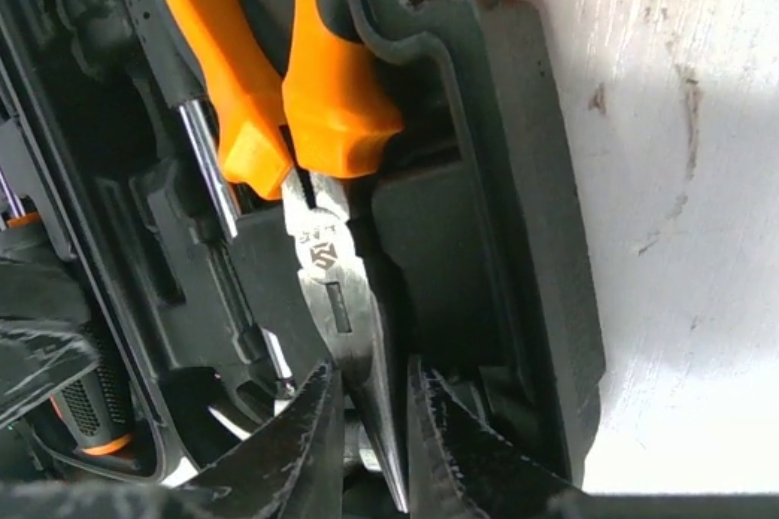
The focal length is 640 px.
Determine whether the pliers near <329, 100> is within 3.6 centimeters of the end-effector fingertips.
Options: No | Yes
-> No
